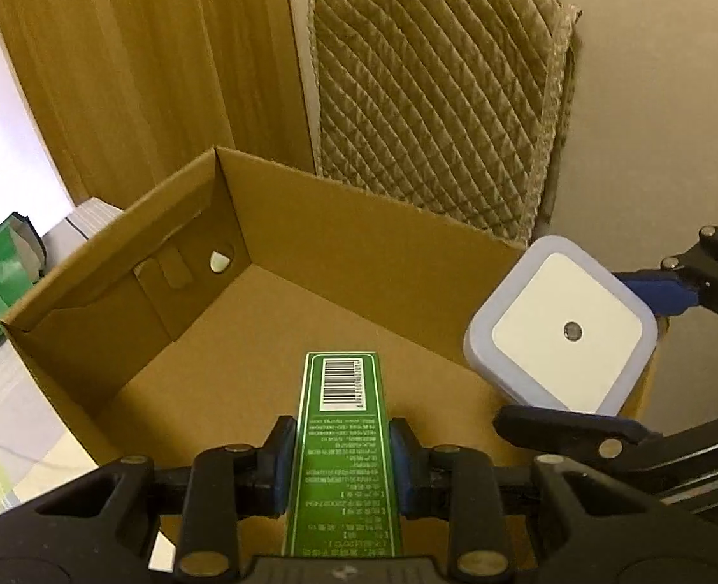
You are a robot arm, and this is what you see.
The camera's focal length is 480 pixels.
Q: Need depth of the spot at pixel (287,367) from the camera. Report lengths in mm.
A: 358 mm
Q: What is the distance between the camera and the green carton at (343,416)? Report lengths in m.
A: 0.145 m
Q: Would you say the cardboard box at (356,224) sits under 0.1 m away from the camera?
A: No
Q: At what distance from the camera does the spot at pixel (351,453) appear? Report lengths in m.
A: 0.131 m
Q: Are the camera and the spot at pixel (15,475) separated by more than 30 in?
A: No
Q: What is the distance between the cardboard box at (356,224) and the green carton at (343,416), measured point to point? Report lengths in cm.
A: 18.4 cm
